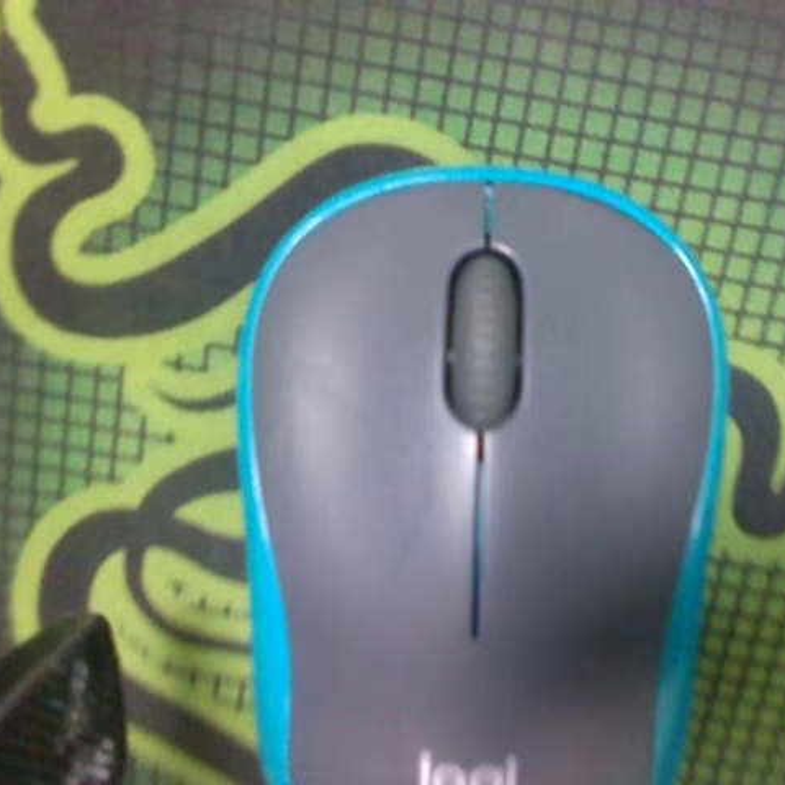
**Move the jaws to point at the mouse @ 483,391: how far each way?**
About 0.1 cm to the left and 3.4 cm up.

